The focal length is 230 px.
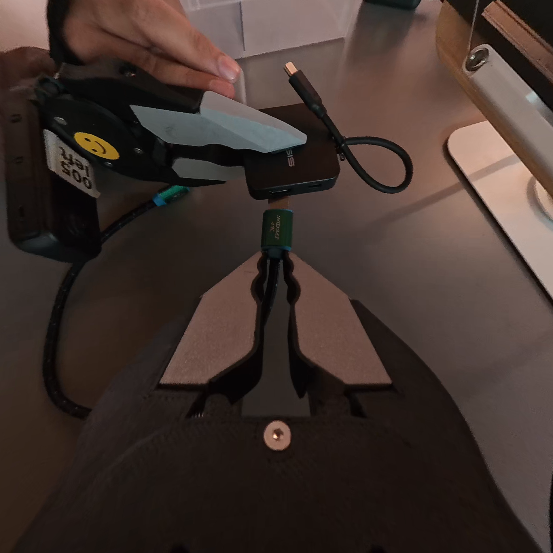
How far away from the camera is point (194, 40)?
0.131 m

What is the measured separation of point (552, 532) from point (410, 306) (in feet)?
0.527

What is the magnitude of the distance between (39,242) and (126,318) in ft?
0.271

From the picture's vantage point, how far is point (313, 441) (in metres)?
0.049

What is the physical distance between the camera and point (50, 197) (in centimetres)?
13.5

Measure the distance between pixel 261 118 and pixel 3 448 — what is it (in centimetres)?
28.5

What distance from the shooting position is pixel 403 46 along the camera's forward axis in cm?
29.4

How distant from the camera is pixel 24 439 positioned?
0.543 feet

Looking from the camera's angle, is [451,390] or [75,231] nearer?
[75,231]

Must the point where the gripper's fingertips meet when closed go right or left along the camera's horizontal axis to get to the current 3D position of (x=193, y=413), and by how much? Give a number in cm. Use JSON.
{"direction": "left", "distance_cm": 2.0}

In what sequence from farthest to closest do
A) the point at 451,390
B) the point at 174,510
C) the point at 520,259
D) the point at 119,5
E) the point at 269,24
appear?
the point at 269,24
the point at 520,259
the point at 451,390
the point at 119,5
the point at 174,510

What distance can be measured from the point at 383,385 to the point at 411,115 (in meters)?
0.312

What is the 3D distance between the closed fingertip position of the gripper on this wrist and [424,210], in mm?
166

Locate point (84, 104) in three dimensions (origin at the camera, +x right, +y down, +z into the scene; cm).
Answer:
(-10.7, -9.6, 13.0)

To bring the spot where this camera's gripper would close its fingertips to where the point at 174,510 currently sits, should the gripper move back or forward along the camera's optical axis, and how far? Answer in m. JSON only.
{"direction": "back", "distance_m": 0.113}

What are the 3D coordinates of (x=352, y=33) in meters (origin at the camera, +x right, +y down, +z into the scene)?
(0.099, -0.314, 0.301)

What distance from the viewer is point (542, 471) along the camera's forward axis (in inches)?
6.29

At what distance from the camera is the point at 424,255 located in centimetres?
20.9

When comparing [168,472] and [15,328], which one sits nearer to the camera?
[168,472]

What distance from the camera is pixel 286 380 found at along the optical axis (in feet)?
0.583

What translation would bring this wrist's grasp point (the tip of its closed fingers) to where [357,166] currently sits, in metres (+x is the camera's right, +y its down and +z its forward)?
(0.055, -0.060, 0.003)

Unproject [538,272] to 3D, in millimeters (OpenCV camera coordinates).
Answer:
(225, -4, 199)

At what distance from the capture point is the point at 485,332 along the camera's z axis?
0.188 metres

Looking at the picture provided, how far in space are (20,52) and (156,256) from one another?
0.580ft

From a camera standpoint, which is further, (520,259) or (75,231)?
(520,259)

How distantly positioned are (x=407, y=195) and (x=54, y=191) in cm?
27.8

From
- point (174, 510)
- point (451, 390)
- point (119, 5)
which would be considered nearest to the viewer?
point (174, 510)
